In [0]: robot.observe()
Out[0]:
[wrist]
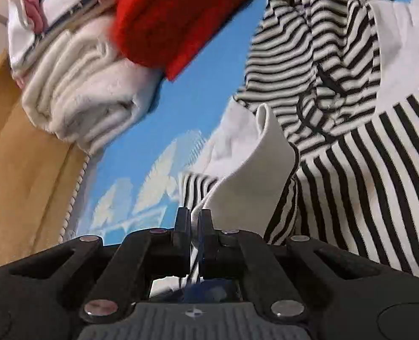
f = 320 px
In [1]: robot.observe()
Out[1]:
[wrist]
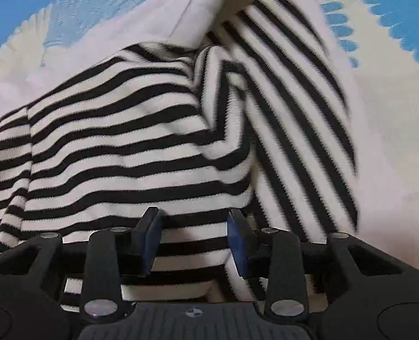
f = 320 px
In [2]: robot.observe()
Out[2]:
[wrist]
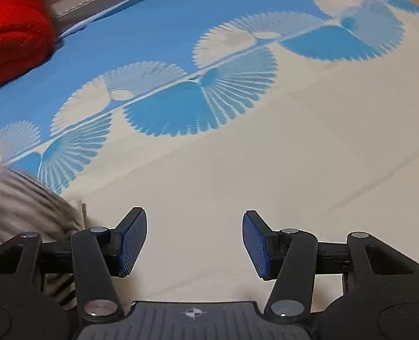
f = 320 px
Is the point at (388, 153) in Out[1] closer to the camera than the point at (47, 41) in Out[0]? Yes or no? Yes.
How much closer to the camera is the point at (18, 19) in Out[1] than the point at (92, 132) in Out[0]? 71.3 cm.
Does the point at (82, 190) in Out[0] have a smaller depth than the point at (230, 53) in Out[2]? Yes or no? No.
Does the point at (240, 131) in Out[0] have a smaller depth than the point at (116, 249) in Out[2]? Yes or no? No.
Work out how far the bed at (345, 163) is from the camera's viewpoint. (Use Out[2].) 31.1 cm.
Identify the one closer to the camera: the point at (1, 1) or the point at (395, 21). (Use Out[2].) The point at (395, 21).
